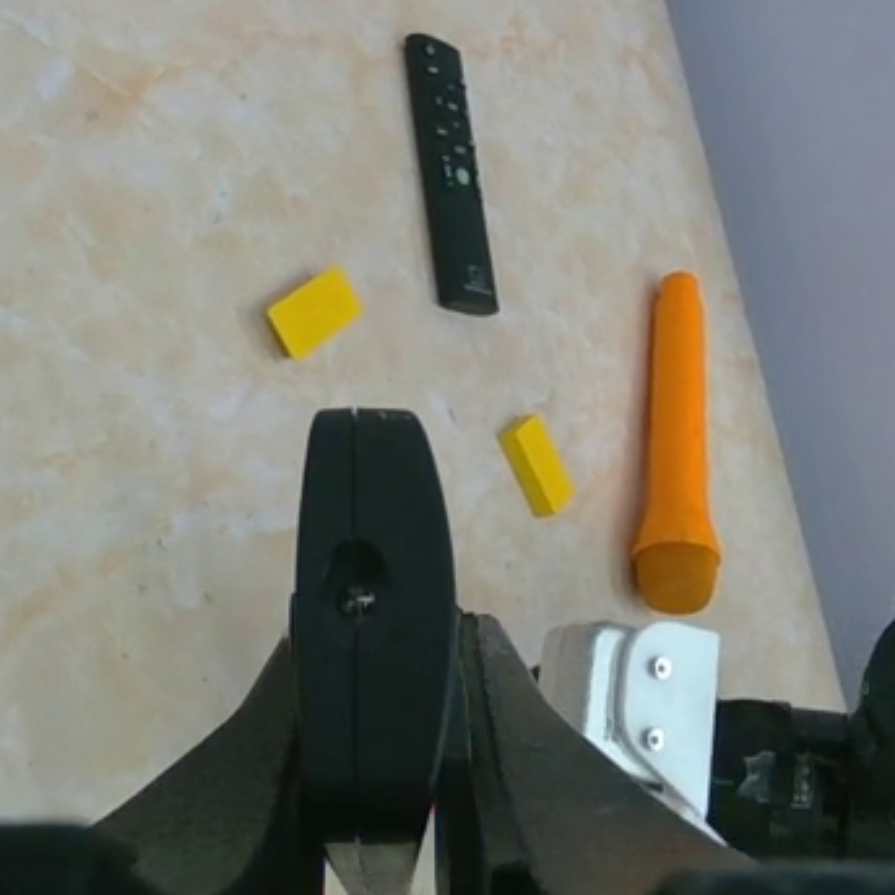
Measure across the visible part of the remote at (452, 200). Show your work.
Actual span ≈ 15.5 cm
Opposite edges: (428, 37), (470, 313)
Span in pixels = √((470 - 428)² + (313 - 37)²) = 279 px
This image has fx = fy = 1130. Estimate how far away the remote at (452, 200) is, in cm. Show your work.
Depth = focal length · actual span / span in pixels = 1130 · 15.5 / 279 = 62.8 cm
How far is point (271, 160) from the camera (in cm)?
51.4
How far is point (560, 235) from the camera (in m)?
0.680
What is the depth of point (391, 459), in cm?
9.9
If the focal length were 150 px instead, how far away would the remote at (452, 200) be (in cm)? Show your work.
Depth = focal length · actual span / span in pixels = 150 · 15.5 / 279 = 8.3 cm
